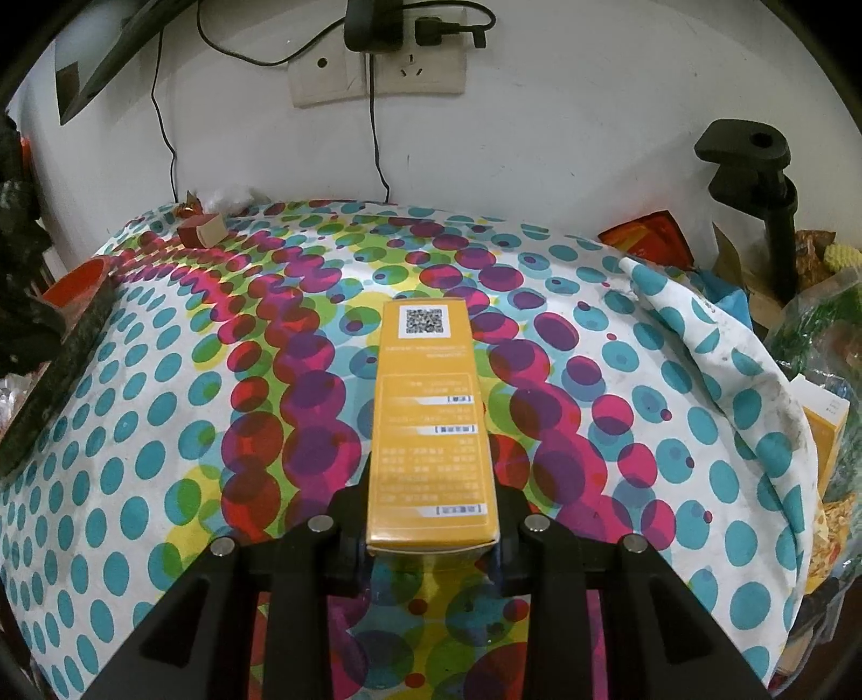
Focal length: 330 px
### Tell me the width of the long yellow box in the real world. No need to be exact.
0.03 metres

### Seen from the camera, which is farther off, the small red-and-tan block or the dotted cloth?
the small red-and-tan block

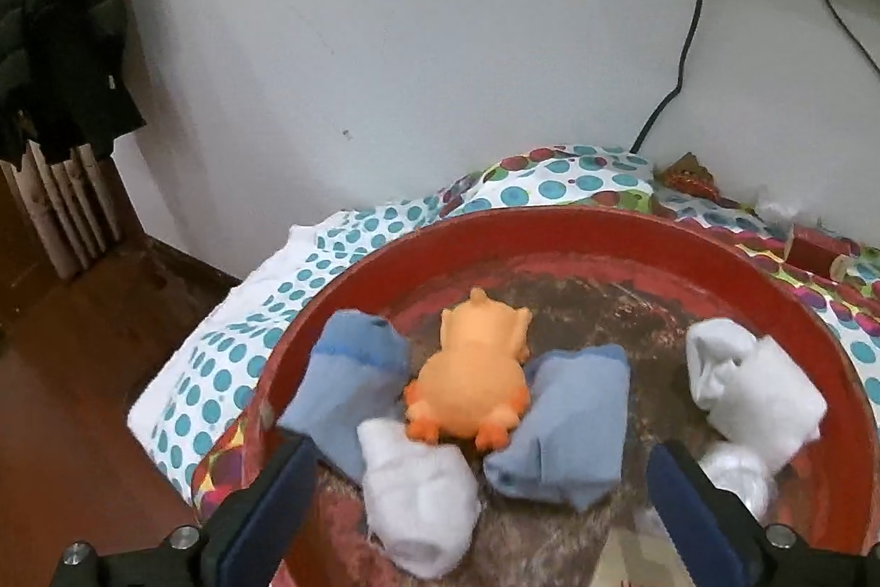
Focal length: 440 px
### Tell me the width of the orange toy duck in the real world. No need to be exact.
0.05 metres

### Seen from the camera, which is farther off, the round red tray or the orange toy duck?
the round red tray

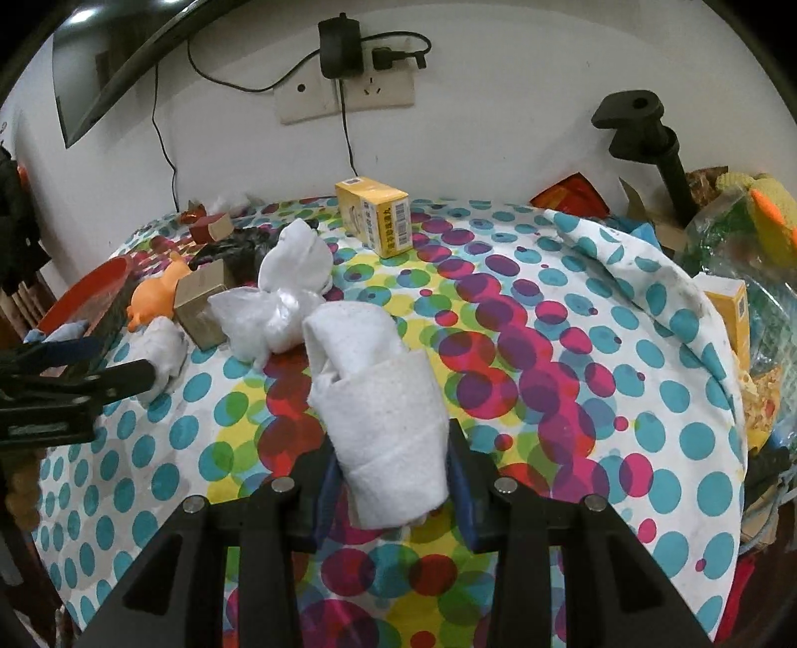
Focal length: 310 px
### Tell me the width of the rolled white sock in the real world. No need to be exact.
0.04 metres

### Seen from the camera, which is farther off, the tabletop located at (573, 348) or the rolled white sock?
the tabletop

